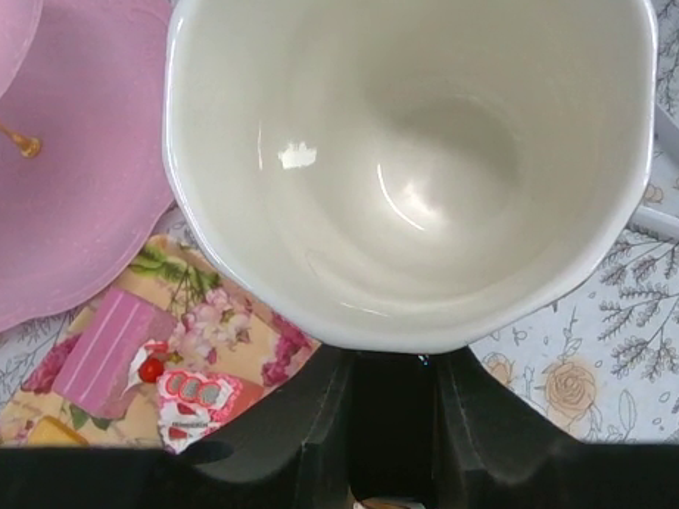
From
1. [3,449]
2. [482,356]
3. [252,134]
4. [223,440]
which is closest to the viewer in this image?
[3,449]

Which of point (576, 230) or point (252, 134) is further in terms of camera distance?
point (252, 134)

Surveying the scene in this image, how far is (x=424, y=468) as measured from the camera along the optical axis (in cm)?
11.7

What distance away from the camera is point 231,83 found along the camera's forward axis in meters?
0.119

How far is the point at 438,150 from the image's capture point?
0.139 meters

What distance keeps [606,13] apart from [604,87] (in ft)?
0.039

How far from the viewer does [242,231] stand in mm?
116

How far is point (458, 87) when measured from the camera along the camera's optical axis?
5.30 inches

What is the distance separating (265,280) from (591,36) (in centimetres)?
7.0

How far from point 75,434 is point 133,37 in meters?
0.260

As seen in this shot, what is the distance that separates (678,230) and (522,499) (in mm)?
338

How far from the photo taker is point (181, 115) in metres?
0.112

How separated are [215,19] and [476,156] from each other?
6.0cm

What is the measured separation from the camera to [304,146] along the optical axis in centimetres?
13.3

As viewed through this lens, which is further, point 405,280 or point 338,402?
point 405,280

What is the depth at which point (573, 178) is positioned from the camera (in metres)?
0.114

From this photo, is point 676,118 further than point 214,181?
Yes

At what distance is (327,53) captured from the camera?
129 millimetres

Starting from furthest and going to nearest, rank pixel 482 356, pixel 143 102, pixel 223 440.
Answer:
1. pixel 143 102
2. pixel 482 356
3. pixel 223 440

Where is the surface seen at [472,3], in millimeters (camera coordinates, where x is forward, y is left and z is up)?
(119, -26, 48)

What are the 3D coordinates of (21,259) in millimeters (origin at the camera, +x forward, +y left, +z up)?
(421, 199, -3)

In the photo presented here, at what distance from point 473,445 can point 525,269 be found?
4.2 cm

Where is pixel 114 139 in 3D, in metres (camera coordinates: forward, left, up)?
(0.432, 0.146, 0.076)
